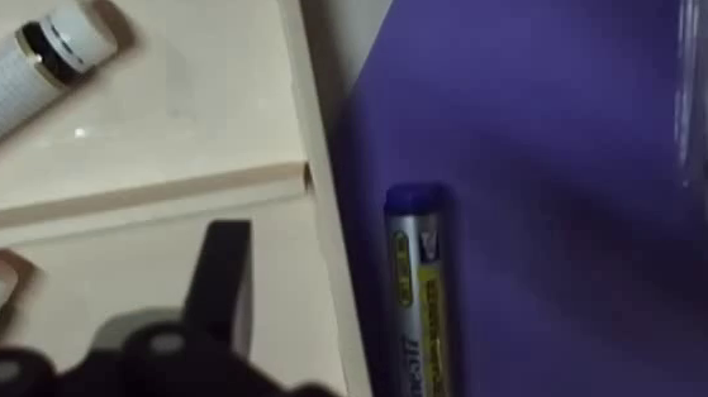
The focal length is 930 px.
Looking through the camera, the surface at (391,46) is about 0.300 m away.
The distance between the lens and the surface at (408,175) is 0.307 m.
By my estimate, the flat purple mat located at (570,12) is 0.298 m from the camera.
